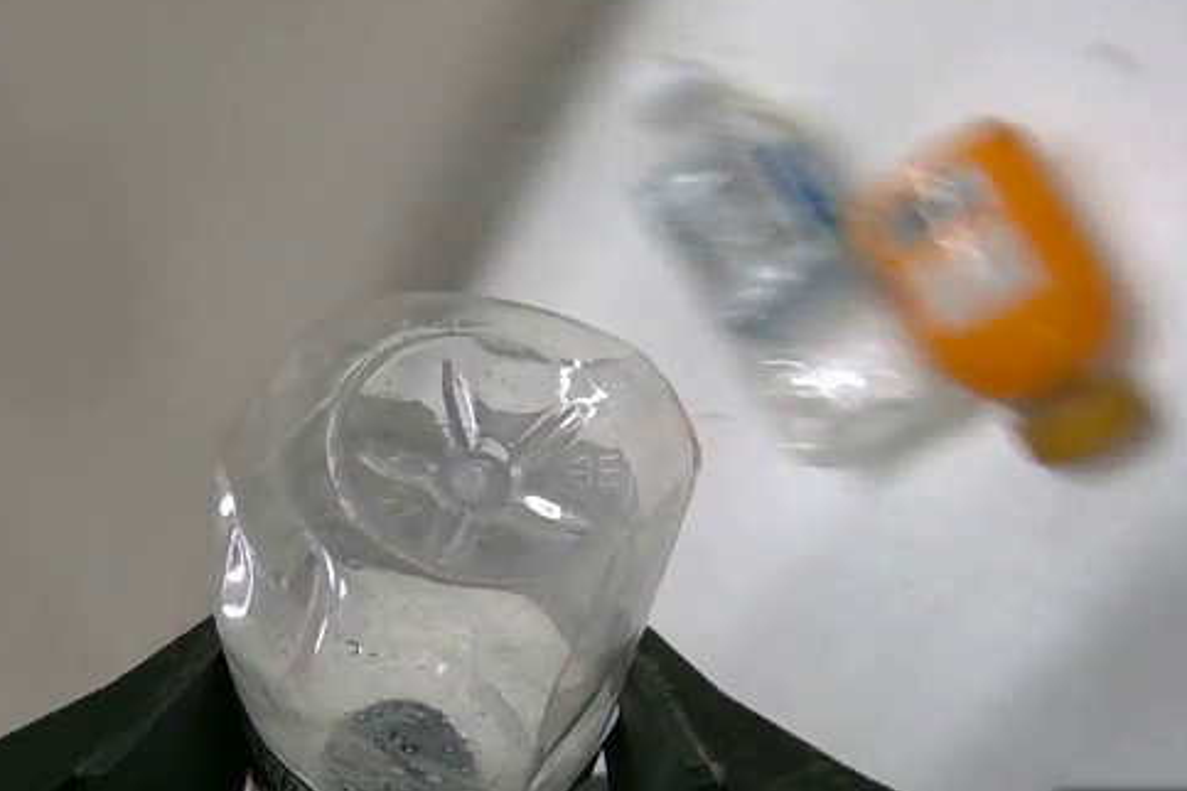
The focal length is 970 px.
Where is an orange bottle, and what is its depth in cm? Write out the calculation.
Pixel: (1003, 288)
Edges: (921, 156), (1100, 453)
Apparent size = sqrt((1100 - 921)^2 + (453 - 156)^2) = 347 px
True size ≈ 12.7 cm
Depth = focal length * true size / apparent size = 970 * 12.7 / 347 = 35.5 cm
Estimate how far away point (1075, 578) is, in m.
0.38
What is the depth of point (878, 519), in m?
0.43
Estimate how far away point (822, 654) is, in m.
0.44
